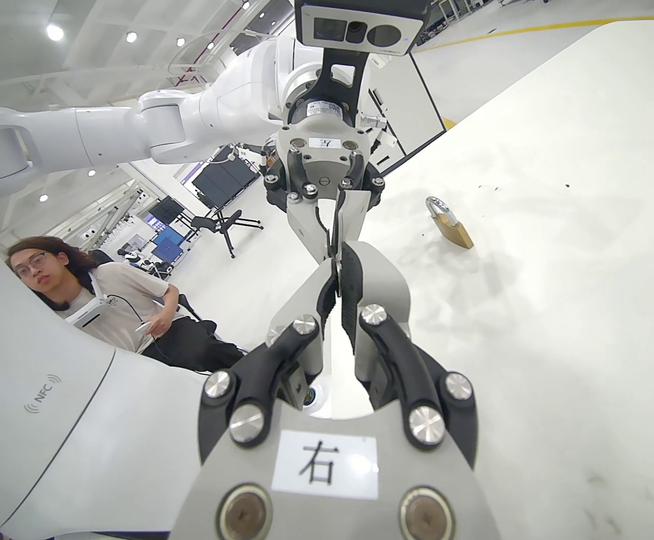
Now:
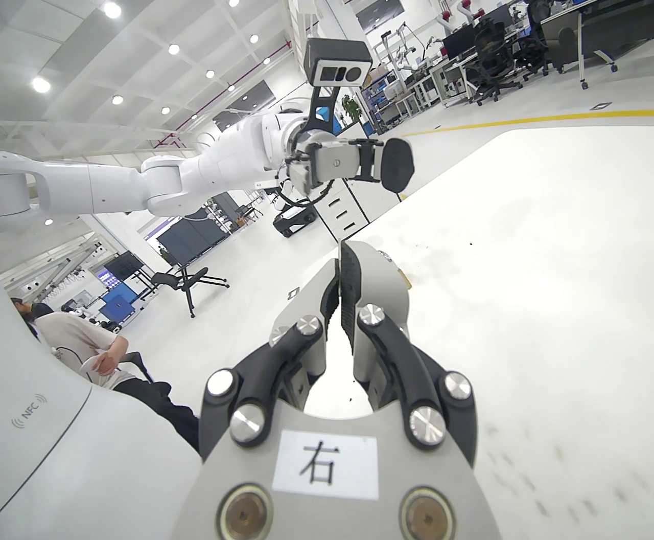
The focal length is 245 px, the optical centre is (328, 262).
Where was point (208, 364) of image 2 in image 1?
[249, 303]
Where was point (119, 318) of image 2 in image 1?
[170, 258]
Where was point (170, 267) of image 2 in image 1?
[209, 210]
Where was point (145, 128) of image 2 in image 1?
[163, 65]
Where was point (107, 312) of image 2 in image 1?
[159, 254]
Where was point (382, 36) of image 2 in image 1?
out of view
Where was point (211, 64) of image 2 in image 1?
out of view
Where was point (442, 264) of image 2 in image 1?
[521, 216]
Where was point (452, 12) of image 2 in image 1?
out of view
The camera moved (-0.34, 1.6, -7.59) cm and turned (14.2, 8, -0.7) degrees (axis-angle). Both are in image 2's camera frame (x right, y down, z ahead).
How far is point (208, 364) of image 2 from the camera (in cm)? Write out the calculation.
In image 1: (249, 303)
Lens distortion: small
Corrected for the turn = (249, 303) rotated by (-14.2, -8, 0.7) degrees = (200, 373)
Disparity in y = 373 - 364 = 9 px, too small to triangulate
Estimated depth ≈ 241.2 cm
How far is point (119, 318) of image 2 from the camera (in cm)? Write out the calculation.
In image 1: (170, 258)
Lens distortion: too large to triangulate
Estimated depth ≈ 496.6 cm
